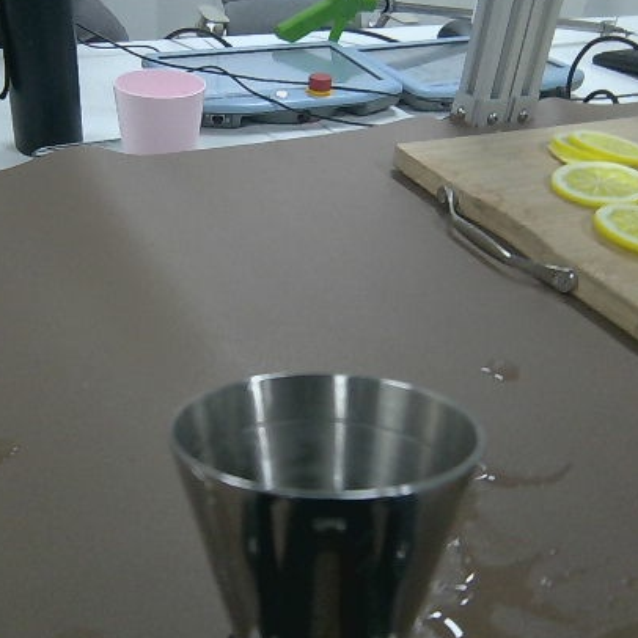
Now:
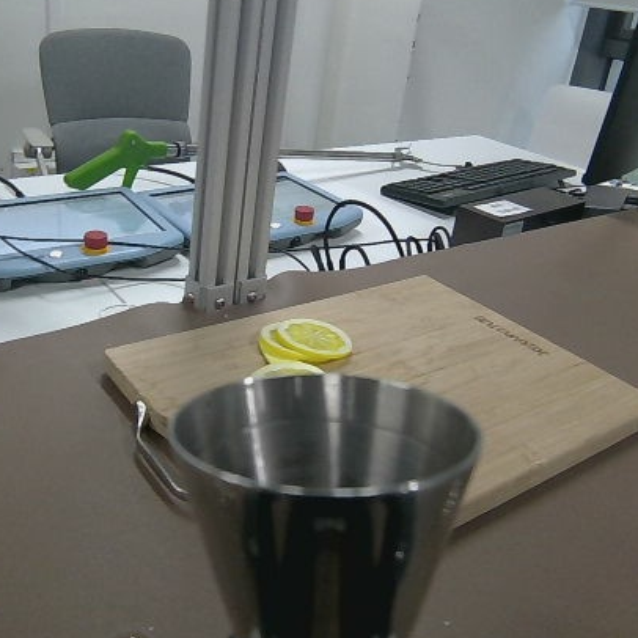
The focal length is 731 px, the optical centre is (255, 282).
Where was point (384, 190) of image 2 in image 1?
[596, 59]
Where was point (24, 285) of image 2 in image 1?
[249, 124]
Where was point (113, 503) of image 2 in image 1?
[443, 266]
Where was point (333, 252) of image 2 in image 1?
hidden
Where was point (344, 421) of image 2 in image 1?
moved
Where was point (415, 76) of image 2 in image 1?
out of view
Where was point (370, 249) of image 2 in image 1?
hidden
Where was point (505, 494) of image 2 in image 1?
out of view
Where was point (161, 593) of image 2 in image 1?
[517, 335]
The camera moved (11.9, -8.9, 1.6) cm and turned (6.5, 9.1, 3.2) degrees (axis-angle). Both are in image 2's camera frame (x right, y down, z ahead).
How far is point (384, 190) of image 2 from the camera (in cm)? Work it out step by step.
Match in image 1: (596, 59)
Lens distortion: small
Without the rotation = (596, 59) rotated by (-6.5, -9.1, -3.2) degrees = (447, 143)
Disparity in x = 447 − 384 = 63 px
Pixels from centre = 447 − 255 = 192 px
Depth = (focal length × move right − pixels from centre × move ahead) ÷ disparity = (731 × 11.9 − 192 × 1.6) ÷ 63 = (8698.9 − 307.2) ÷ 63 = 8391.7 ÷ 63 = 133.2 cm
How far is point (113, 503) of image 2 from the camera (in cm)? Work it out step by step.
Match in image 1: (443, 266)
Lens distortion: small
Without the rotation = (443, 266) rotated by (-6.5, -9.1, -3.2) degrees = (325, 342)
Disparity in x = 325 − 113 = 212 px
Pixels from centre = 325 − 255 = 70 px
Depth = (focal length × move right − pixels from centre × move ahead) ÷ disparity = (731 × 11.9 − 70 × 1.6) ÷ 212 = (8698.9 − 112) ÷ 212 = 8586.9 ÷ 212 = 40.5 cm
